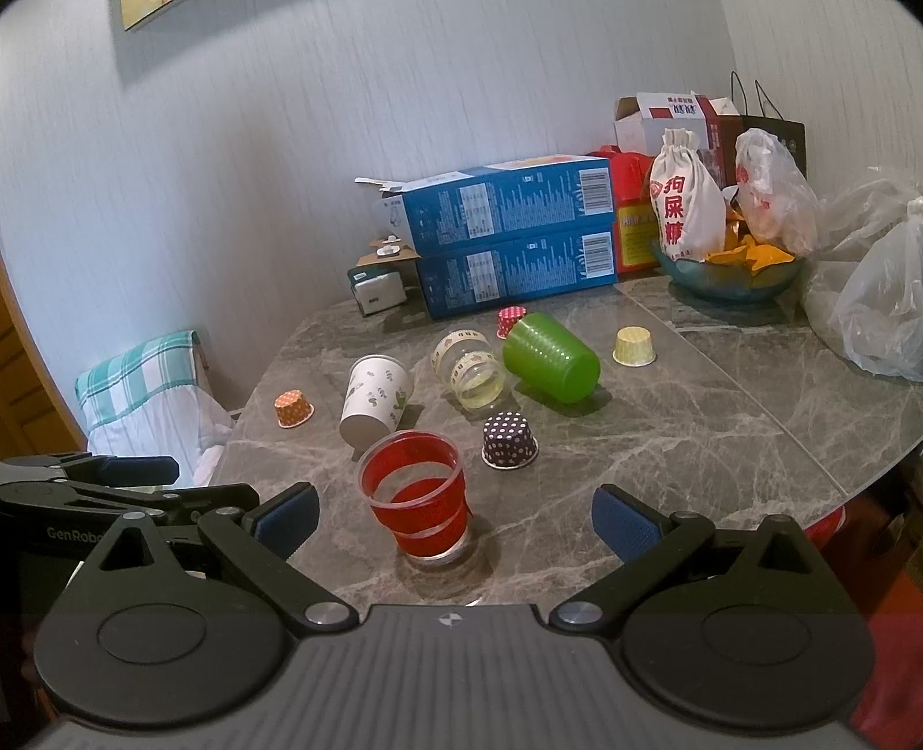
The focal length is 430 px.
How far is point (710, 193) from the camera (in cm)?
46.5
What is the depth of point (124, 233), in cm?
73.7
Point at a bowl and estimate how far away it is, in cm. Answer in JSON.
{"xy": [706, 280], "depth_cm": 47.6}
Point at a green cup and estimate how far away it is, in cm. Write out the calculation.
Position in the image: (543, 352)
Edges: (510, 330), (595, 387)
Apparent size = sqrt((595 - 510)^2 + (387 - 330)^2) = 102 px
Actual size ≈ 10.0 cm
Distance = focal length * actual size / apparent size = 430 * 10.0 / 102 = 42.2 cm
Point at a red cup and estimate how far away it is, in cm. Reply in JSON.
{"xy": [427, 514], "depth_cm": 25.9}
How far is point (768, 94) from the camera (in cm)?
60.9
